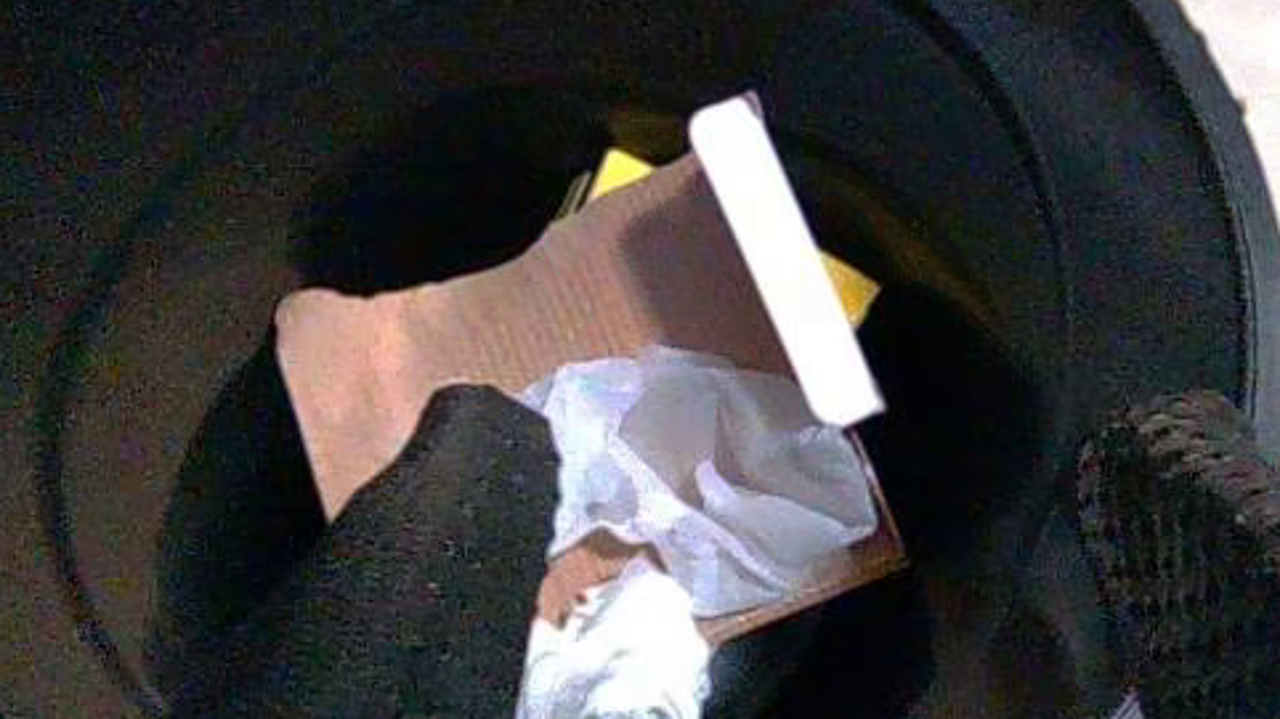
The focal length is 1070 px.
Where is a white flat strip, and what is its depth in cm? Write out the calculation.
Pixel: (787, 258)
Endpoints: (716, 105), (853, 422)
Size in the image = sqrt((853 - 716)^2 + (422 - 105)^2) = 345 px
True size ≈ 8.9 cm
Depth = focal length * true size / size in the image = 1070 * 8.9 / 345 = 27.6 cm
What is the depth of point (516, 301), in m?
0.323
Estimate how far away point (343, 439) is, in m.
0.303
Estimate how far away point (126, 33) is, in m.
0.222
